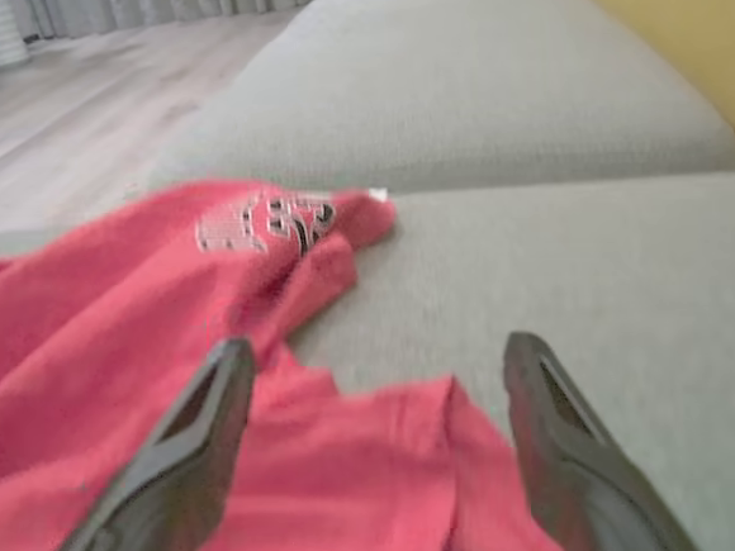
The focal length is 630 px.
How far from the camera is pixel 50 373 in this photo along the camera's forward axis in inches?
8.10

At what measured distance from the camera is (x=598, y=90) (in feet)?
1.922

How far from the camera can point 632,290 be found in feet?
0.879

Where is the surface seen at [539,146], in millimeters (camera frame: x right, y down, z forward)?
(145, -109, 534)

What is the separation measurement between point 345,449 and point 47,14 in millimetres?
4105

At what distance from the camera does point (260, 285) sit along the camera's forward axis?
24.6 cm

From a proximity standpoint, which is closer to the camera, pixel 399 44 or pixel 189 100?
pixel 399 44

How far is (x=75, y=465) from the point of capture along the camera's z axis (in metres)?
0.184

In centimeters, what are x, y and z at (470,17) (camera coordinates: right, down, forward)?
(13.8, -34.5, 85.1)

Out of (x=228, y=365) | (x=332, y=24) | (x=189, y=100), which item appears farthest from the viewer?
(x=189, y=100)

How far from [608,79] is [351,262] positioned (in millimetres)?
450

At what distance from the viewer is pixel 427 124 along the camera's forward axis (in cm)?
56.6

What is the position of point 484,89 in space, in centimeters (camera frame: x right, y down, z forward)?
(11.1, -17.7, 60.2)

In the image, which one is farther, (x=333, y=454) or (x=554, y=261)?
(x=554, y=261)

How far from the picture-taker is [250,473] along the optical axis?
17.2 cm

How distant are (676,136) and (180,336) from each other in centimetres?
47.3

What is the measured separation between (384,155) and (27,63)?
3.114 m

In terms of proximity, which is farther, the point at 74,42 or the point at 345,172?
the point at 74,42

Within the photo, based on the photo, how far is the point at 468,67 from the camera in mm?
649

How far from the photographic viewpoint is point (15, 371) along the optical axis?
203 mm

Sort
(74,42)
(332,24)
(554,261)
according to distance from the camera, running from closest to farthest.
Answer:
(554,261)
(332,24)
(74,42)

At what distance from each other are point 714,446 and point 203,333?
0.174m

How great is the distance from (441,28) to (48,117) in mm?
1798
